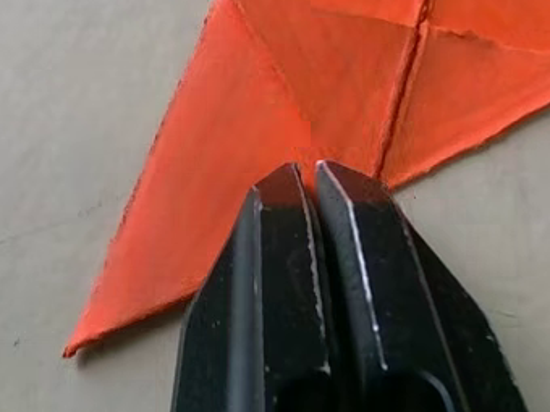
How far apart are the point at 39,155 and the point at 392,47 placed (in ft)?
0.221

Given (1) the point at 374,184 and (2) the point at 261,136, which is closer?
(1) the point at 374,184

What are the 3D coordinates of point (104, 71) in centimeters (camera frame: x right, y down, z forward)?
(-3.2, -2.5, 11.8)

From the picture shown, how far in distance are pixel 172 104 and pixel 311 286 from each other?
59 millimetres

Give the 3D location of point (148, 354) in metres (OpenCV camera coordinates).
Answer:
(-0.020, 0.023, 0.101)

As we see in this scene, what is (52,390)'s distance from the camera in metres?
0.100

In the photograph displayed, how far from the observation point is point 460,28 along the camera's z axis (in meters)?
0.119

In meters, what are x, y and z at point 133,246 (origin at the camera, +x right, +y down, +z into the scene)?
(-0.023, 0.006, 0.106)

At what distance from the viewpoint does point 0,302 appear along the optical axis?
0.104 m

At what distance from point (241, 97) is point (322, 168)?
26 millimetres

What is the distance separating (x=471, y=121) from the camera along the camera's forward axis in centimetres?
11.3

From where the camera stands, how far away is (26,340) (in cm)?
10.2

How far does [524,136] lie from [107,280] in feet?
0.248

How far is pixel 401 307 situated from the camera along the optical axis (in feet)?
0.216

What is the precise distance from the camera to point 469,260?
4.18 inches

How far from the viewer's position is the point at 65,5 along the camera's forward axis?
123 mm

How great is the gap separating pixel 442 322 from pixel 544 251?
0.159ft

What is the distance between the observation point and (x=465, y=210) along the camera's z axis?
0.356 ft

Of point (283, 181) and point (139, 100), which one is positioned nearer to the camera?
point (283, 181)

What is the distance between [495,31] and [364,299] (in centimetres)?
7.5
